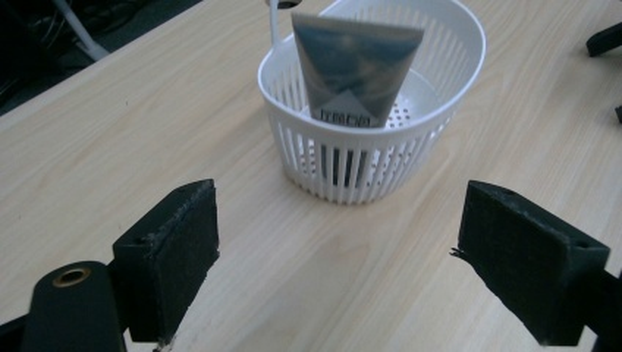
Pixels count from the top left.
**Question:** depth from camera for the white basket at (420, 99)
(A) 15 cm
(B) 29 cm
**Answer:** (B)

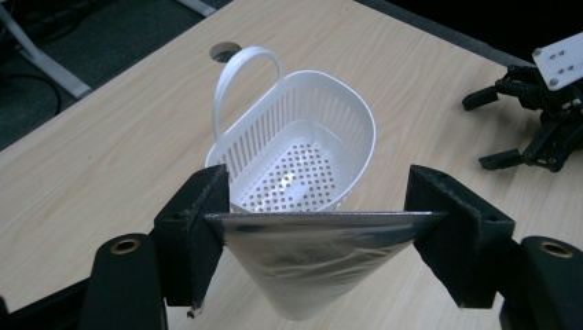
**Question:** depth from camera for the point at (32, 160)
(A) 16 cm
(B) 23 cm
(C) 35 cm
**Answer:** (C)

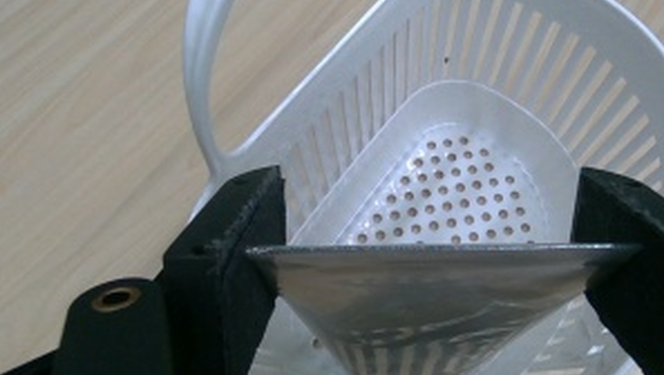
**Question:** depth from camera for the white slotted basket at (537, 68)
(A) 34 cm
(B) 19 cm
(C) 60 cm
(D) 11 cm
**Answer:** (B)

